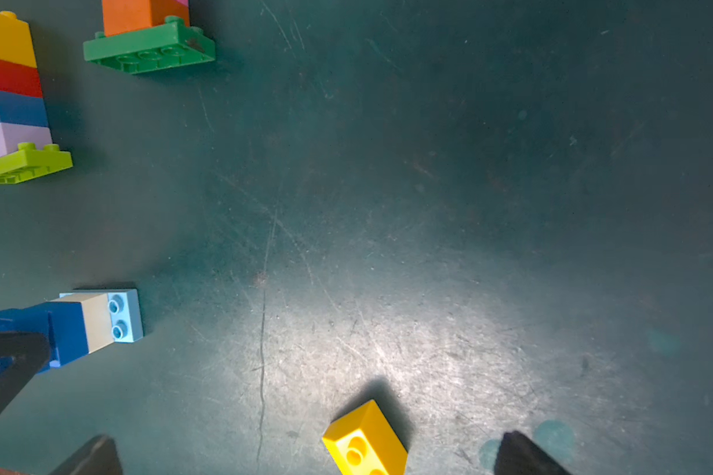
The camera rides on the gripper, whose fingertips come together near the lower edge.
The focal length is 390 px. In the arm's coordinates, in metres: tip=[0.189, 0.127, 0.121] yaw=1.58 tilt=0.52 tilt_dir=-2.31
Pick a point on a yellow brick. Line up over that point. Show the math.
Yellow brick: at (362, 441)
Going straight down, the gripper lands at: (388, 320)
Gap right in the image ≈ -0.006 m
Gap up in the image ≈ -0.048 m
Image right, in the arm's axes = (cos(yaw), sin(yaw)) = (cos(1.58), sin(1.58)) = (-0.009, 1.000)
Image up, in the arm's axes = (-sin(yaw), cos(yaw)) = (-1.000, -0.009)
Move = gap right × image right + gap up × image up = -0.006 × (-0.009, 1.000) + (-0.048) × (-1.000, -0.009) = (0.048, -0.006) m
Target = tip + move = (0.189, 0.127) + (0.048, -0.006) = (0.237, 0.121) m
Distance to move = √(0.048² + (-0.006)²) = 0.048 m
Lined up already (within 0.02 m)? 0.048 ≥ 0.02, so no
